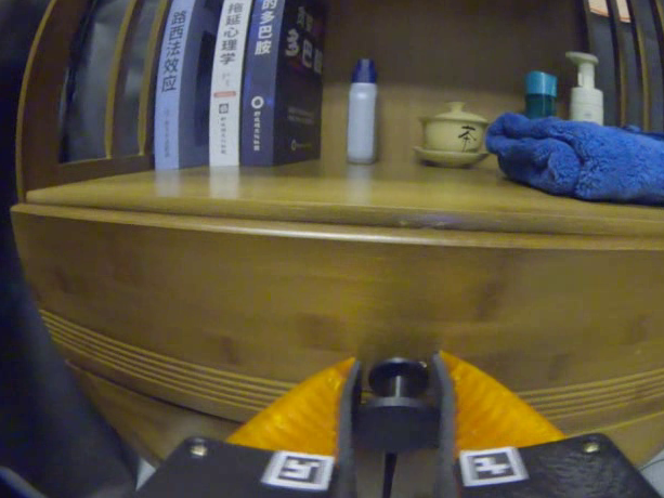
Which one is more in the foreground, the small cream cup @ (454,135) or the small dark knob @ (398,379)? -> The small dark knob
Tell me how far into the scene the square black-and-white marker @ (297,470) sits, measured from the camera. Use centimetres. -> Approximately 6.7 centimetres
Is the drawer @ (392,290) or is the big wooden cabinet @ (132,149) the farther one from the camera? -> The big wooden cabinet
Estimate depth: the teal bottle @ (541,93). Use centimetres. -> Approximately 32.3 centimetres
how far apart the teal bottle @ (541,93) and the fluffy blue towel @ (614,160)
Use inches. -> Approximately 9.7 inches
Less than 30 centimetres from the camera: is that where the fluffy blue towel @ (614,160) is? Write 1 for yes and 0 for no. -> 1
